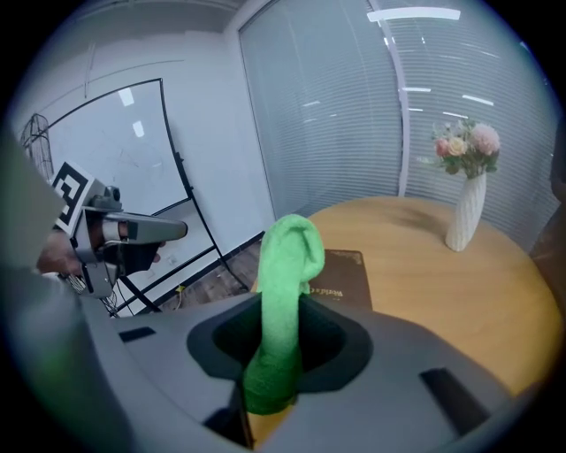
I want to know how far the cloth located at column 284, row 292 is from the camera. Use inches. 3.5
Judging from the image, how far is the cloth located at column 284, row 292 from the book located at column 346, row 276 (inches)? 5.0
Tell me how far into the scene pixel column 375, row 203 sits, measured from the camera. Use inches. 18.4
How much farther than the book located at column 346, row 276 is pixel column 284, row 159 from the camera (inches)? 31.9
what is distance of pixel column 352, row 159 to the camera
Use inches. 25.9
